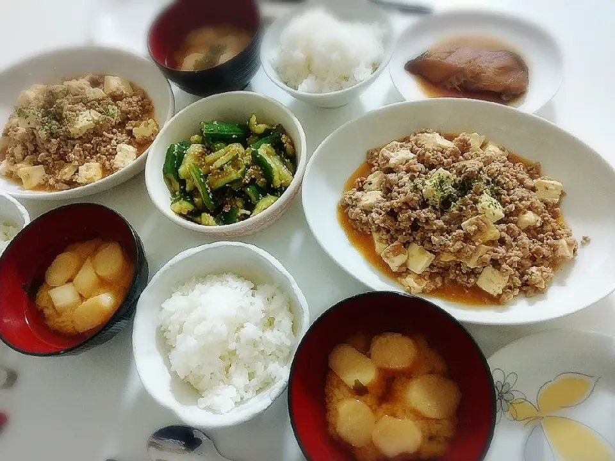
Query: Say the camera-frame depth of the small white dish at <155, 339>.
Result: ~17.5 inches
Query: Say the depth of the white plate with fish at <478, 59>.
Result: ~21.8 inches
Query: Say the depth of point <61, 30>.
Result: ~26.7 inches
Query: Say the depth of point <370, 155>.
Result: ~20.7 inches
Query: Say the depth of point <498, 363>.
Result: ~16.6 inches
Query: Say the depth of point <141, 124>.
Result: ~21.7 inches
